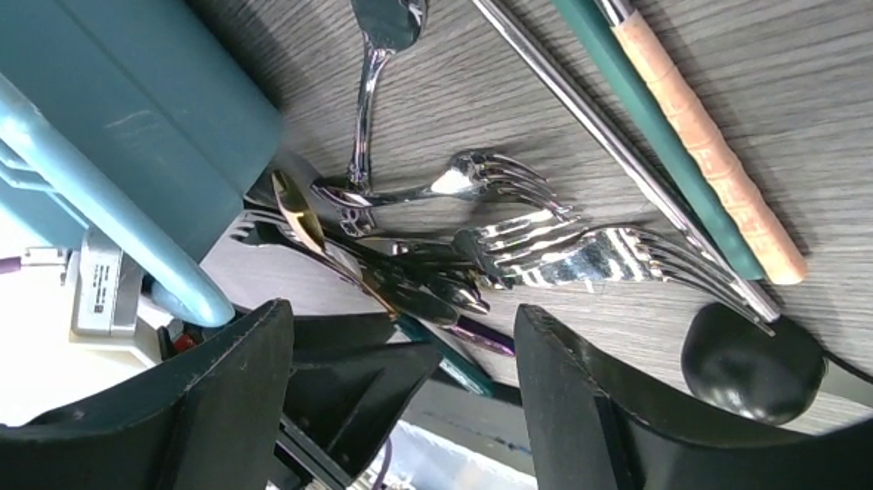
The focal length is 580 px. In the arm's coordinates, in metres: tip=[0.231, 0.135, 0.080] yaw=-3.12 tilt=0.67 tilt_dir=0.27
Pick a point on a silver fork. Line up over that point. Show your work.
Silver fork: pixel (388, 2)
Where the gripper would land: (535, 147)
Offset right in the image ≈ -0.053 m
Offset up in the image ≈ 0.029 m
Image right, in the arm's axes = (cos(yaw), sin(yaw)) = (cos(-3.12), sin(-3.12)) = (-1.000, -0.022)
Image up, in the arm's axes = (-sin(yaw), cos(yaw)) = (0.022, -1.000)
Move = offset right · image right + offset up · image up = -0.053 · (-1.000, -0.022) + 0.029 · (0.022, -1.000) = (0.054, -0.028) m
New position = tip + move = (0.231, 0.135) + (0.054, -0.028) = (0.285, 0.107) m
Length of the move = √(0.054² + (-0.028)²) = 0.061 m
Already lined up (within 0.02 m)? 0.061 ≥ 0.02, so no
